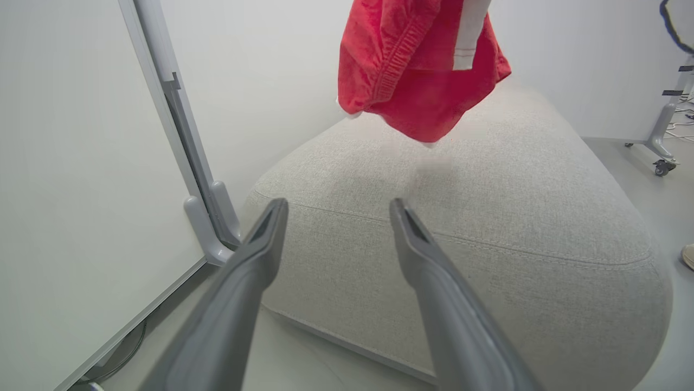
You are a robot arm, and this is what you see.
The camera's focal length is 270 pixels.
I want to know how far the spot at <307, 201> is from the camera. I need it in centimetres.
around 37.1 cm
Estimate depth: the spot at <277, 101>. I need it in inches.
around 32.8 in
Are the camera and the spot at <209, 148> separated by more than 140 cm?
no
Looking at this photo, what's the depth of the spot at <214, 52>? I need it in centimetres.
around 60.4 cm
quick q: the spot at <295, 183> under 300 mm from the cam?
no
